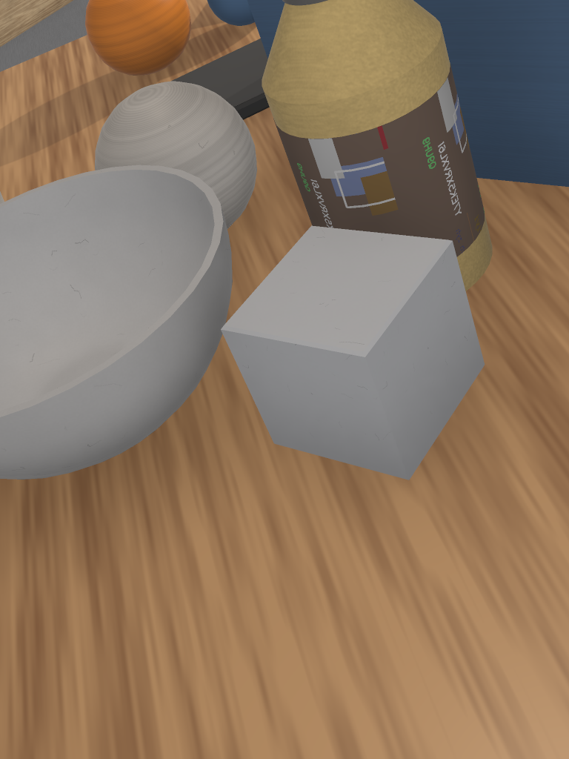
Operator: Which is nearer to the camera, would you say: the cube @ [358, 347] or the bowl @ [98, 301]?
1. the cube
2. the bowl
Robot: 1
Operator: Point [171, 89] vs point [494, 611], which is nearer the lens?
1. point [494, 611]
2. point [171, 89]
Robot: 1
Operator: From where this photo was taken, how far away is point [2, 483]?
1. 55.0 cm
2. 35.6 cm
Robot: 2
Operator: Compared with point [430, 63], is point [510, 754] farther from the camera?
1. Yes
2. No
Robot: 2
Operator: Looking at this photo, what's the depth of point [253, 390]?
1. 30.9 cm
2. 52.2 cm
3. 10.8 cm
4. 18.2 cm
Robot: 1
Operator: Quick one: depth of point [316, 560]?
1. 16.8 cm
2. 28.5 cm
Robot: 2
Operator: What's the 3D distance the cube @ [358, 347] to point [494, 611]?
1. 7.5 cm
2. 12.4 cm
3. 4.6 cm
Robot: 1
